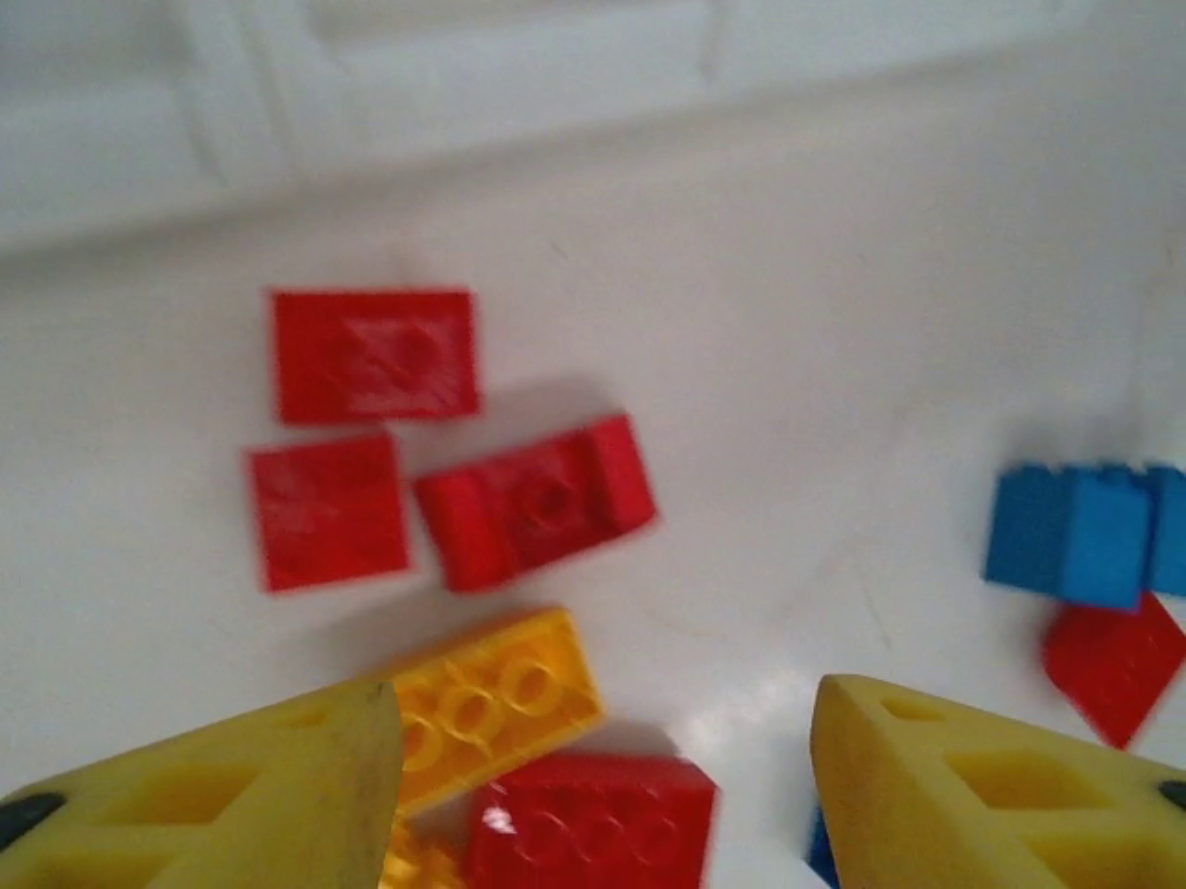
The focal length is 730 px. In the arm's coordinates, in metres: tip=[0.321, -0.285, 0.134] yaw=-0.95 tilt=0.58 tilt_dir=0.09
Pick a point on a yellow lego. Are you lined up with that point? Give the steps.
Yellow lego: at (501, 695)
Where the gripper would land: (487, 599)
Offset right in the image ~ 0.003 m
Offset up in the image ~ -0.024 m
Image right, in the arm's axes = (cos(yaw), sin(yaw)) = (cos(-0.95), sin(-0.95)) = (0.582, -0.813)
Image up, in the arm's axes = (-sin(yaw), cos(yaw)) = (0.813, 0.582)
Move = offset right * image right + offset up * image up = 0.003 * (0.582, -0.813) + (-0.024) * (0.813, 0.582) = (-0.018, -0.016) m
New position = tip + move = (0.321, -0.285) + (-0.018, -0.016) = (0.303, -0.301) m
Distance to move = sqrt((-0.018)**2 + (-0.016)**2) = 0.024 m
Lined up (within 0.02 m)? 0.024 >= 0.02, so no
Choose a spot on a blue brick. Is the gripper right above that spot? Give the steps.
Blue brick: at (1072, 526)
Where the gripper would land: (487, 599)
Offset right in the image ~ 0.179 m
Offset up in the image ~ 0.012 m
Image right, in the arm's axes = (cos(yaw), sin(yaw)) = (cos(-0.95), sin(-0.95)) = (0.582, -0.813)
Image up, in the arm's axes = (-sin(yaw), cos(yaw)) = (0.813, 0.582)
Move = offset right * image right + offset up * image up = 0.179 * (0.582, -0.813) + 0.012 * (0.813, 0.582) = (0.114, -0.139) m
New position = tip + move = (0.321, -0.285) + (0.114, -0.139) = (0.435, -0.424) m
Distance to move = sqrt(0.114**2 + (-0.139)**2) = 0.180 m
Lined up (within 0.02 m)? 0.180 >= 0.02, so no
